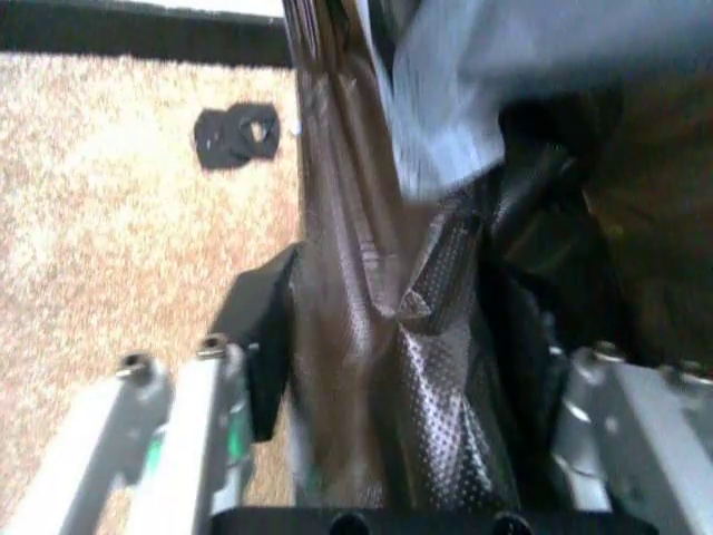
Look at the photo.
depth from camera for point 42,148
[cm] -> 33.5
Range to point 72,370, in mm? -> 280
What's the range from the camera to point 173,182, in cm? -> 35.3
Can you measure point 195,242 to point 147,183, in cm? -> 6.7
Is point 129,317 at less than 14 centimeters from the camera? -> no
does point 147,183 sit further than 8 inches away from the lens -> yes
